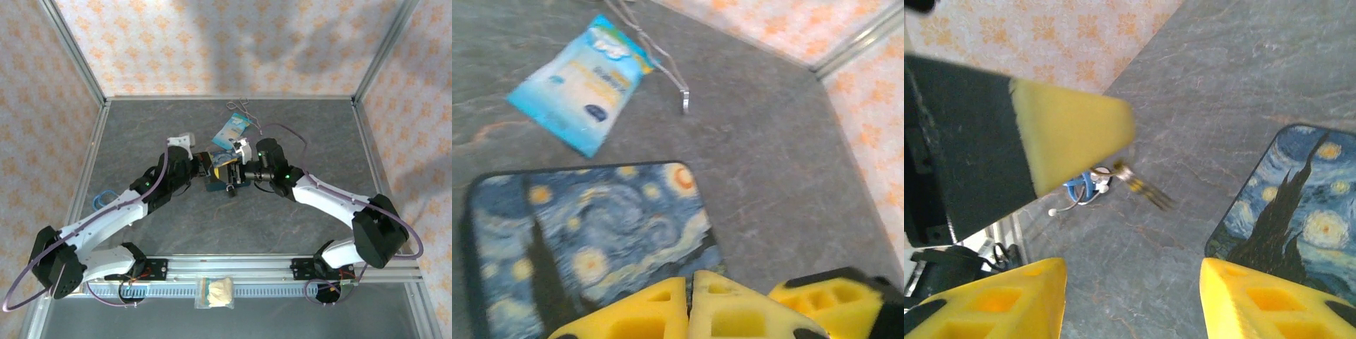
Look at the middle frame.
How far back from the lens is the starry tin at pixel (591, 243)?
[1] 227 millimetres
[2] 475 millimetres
1
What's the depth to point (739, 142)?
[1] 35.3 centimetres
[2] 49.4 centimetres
2
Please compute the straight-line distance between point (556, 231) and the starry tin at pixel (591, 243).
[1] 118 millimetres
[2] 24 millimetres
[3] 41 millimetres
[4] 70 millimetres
2
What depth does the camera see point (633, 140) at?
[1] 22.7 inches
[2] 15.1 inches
2
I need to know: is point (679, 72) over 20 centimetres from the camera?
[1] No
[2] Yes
2
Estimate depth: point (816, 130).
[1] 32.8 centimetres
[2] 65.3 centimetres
2
